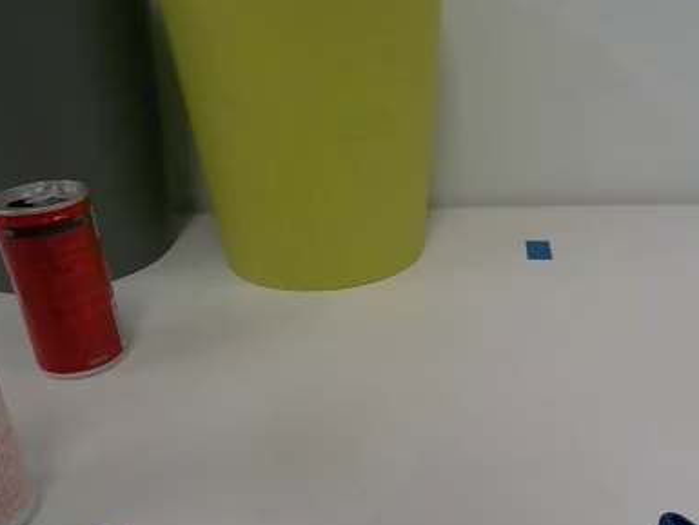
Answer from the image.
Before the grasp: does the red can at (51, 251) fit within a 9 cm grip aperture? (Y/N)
Y
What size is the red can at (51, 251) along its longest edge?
About 11.3 cm
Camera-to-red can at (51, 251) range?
About 38.1 cm
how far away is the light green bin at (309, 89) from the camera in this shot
About 43.4 cm
